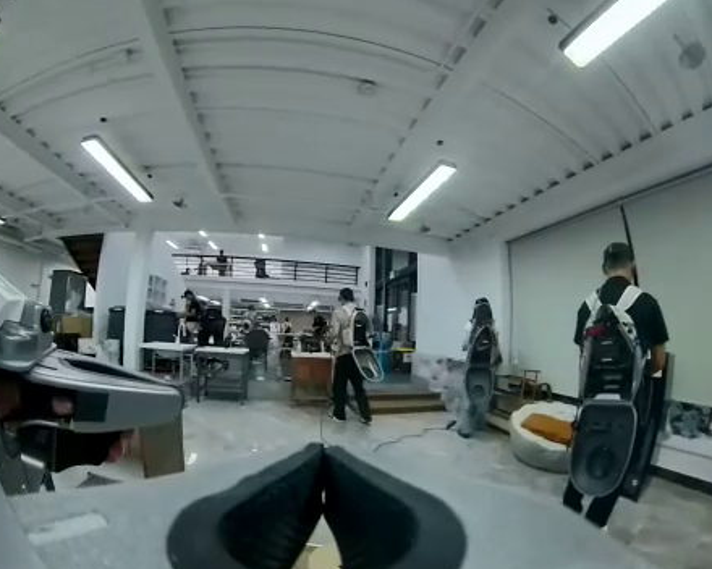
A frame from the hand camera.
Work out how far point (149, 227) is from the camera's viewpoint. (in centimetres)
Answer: I'd estimate 327.8 cm.
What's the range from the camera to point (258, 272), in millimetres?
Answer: It's about 5452 mm away.
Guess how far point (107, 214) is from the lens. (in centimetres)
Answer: It's 265.1 cm away.
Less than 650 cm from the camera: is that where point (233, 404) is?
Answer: Yes.
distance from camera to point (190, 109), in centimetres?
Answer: Close to 156.4 cm.
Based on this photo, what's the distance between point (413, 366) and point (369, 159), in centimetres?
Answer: It's about 414.4 cm.
